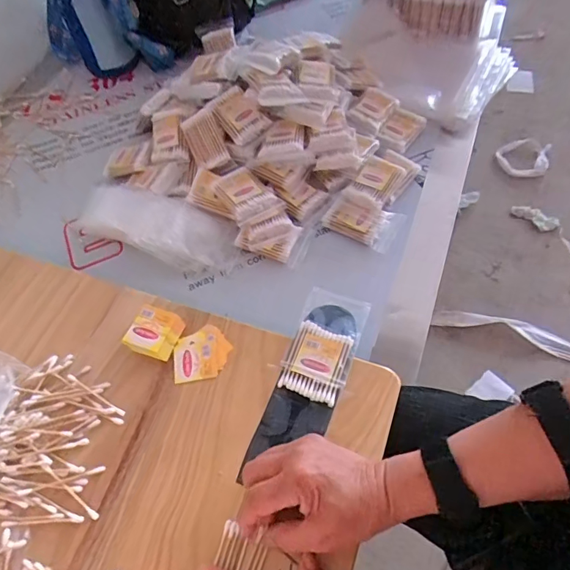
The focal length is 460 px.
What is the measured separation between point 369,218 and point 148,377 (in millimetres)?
327

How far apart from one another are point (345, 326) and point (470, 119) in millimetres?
413

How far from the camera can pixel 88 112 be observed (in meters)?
0.774

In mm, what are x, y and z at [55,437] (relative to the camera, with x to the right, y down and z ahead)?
(-212, 141, 422)

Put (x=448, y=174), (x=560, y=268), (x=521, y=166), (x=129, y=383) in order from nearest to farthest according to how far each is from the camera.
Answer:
1. (x=129, y=383)
2. (x=448, y=174)
3. (x=560, y=268)
4. (x=521, y=166)

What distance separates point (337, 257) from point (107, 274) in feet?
0.955

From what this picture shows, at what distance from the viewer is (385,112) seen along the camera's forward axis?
0.685 meters

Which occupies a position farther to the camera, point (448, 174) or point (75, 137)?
point (75, 137)

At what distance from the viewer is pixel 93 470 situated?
0.409 meters

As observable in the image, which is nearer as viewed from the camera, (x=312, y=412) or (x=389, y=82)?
(x=312, y=412)

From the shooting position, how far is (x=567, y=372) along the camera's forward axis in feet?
3.113

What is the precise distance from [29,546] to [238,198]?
413 millimetres

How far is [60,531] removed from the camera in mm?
383

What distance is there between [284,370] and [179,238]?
0.234 metres

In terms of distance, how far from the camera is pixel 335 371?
443 millimetres

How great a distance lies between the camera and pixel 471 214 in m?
1.162

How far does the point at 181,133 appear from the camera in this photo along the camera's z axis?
2.092 feet

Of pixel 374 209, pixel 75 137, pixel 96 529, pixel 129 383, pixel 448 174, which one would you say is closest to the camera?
pixel 96 529

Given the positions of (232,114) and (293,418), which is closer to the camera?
(293,418)

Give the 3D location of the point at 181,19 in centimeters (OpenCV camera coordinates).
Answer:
(-17.7, -45.4, 78.3)

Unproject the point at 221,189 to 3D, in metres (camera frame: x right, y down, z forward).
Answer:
(-0.083, -0.125, 0.595)

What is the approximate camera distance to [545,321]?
1025mm

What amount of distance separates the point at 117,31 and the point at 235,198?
1.341ft
